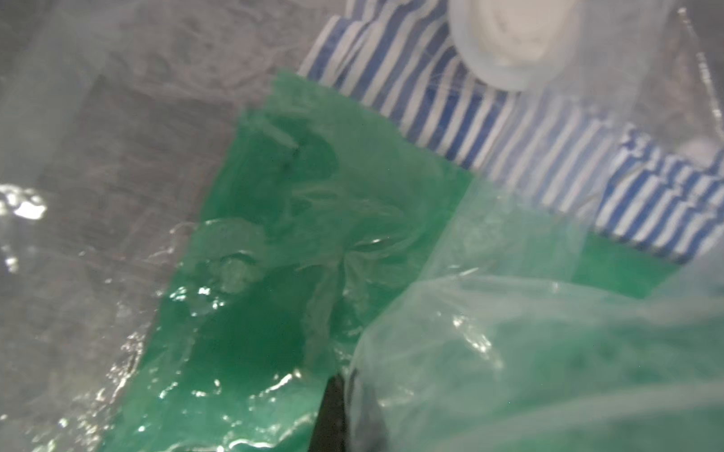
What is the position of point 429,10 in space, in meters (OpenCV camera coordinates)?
(0.027, -0.083, 0.127)

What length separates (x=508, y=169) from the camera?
0.14m

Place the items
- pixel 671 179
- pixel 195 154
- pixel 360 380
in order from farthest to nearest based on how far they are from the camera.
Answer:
pixel 671 179
pixel 195 154
pixel 360 380

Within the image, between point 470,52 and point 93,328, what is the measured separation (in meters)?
0.18

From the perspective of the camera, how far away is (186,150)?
112mm

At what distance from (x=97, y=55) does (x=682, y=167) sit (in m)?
0.25

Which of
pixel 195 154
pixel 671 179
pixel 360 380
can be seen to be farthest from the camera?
pixel 671 179

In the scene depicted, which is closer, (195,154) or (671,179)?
(195,154)

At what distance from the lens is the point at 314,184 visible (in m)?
0.12

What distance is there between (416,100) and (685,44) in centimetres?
13.6

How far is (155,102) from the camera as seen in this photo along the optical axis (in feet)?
0.36

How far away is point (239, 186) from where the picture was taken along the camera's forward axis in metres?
0.12

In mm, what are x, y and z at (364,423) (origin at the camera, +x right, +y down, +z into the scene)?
(0, 44, 72)

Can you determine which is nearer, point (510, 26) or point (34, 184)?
point (34, 184)

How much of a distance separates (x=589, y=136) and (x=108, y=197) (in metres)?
0.20

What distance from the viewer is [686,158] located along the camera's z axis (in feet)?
0.51

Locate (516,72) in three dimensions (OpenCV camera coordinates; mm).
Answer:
(64, -60, 133)

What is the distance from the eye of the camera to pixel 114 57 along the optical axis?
105 millimetres

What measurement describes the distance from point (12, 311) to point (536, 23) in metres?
0.23

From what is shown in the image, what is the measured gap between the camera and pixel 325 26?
0.394 ft

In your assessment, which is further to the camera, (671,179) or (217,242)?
(671,179)

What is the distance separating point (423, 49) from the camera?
0.417 feet

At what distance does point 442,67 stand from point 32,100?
155 millimetres
